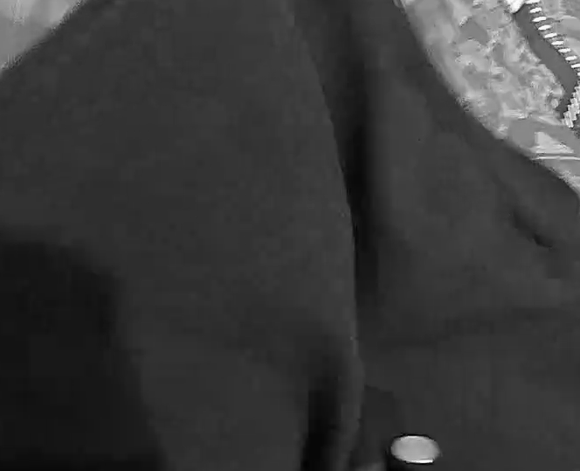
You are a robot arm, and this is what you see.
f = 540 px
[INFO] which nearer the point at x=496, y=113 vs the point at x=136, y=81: the point at x=136, y=81
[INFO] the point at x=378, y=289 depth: 6.4 inches
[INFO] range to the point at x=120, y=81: 4.3 inches
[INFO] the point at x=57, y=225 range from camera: 3.6 inches
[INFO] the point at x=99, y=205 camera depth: 3.8 inches
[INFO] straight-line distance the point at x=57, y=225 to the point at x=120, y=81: 1.5 inches
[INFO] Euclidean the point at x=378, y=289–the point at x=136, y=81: 3.7 inches
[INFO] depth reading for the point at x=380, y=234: 6.3 inches
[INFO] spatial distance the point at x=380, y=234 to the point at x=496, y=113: 8.4 inches
